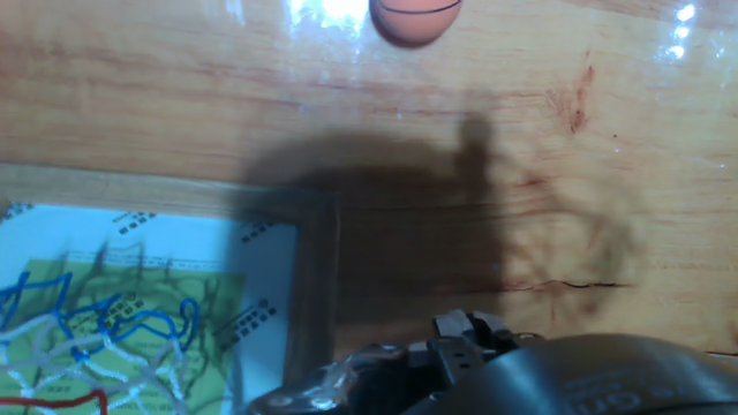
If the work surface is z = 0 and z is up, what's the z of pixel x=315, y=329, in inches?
3.7 in.
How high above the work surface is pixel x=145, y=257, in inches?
2.3 in.
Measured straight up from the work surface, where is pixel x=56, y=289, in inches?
3.2 in.
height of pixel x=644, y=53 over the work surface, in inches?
0.0 in.
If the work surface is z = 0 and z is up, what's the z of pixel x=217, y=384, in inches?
4.8 in.
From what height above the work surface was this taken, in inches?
15.7 in.
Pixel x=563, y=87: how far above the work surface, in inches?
0.0 in.
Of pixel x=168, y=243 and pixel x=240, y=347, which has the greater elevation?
Pixel x=240, y=347.
